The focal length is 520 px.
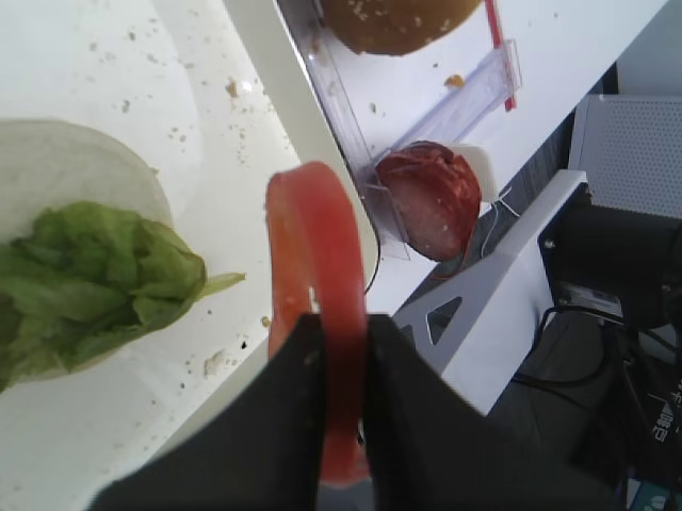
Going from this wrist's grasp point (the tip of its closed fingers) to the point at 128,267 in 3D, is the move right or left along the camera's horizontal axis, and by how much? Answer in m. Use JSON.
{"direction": "left", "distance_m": 0.075}

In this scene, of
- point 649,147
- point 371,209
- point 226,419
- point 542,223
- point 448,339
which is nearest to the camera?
point 226,419

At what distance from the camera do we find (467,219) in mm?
264

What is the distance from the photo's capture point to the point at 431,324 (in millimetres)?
490

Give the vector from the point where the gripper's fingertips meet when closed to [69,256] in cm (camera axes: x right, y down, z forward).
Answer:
(-9.1, -2.0, 5.3)

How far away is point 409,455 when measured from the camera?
0.209 feet

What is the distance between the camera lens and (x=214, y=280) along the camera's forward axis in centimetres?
22.9

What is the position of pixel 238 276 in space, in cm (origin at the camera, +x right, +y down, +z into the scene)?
(-4.8, 2.1, 24.2)

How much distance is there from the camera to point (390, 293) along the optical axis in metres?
0.350

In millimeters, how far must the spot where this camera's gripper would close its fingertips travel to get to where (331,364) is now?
16

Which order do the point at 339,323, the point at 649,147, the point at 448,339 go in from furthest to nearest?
the point at 649,147 → the point at 448,339 → the point at 339,323

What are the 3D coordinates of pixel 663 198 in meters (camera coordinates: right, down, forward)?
(1.026, -0.103, 1.683)

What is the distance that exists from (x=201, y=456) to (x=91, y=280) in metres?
0.129

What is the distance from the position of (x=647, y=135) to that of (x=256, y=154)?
1.781 m

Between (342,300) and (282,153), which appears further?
(282,153)

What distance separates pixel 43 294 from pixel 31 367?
34 mm

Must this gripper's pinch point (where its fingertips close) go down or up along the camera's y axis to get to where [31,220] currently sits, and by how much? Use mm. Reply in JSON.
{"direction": "up", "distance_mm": 31}

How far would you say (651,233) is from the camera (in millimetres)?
385

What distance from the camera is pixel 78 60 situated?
191mm

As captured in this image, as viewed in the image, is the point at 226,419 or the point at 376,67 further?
the point at 376,67

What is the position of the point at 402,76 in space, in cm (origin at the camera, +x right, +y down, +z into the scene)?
(3.6, -9.2, 31.2)

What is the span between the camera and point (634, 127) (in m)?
1.716

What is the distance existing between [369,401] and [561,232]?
369 millimetres

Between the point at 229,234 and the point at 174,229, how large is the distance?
3.2cm

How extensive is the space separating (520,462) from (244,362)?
0.227 meters

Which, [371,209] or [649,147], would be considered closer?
[371,209]

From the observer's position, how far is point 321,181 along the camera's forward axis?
11.1 cm
